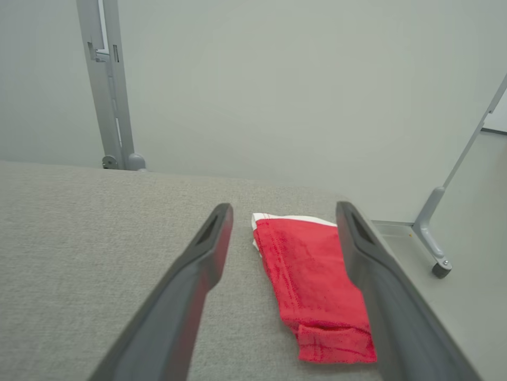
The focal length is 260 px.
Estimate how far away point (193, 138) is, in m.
0.645
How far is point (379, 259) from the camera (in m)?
0.080
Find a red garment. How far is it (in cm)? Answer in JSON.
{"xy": [321, 305], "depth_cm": 21.5}
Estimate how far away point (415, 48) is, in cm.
57.6
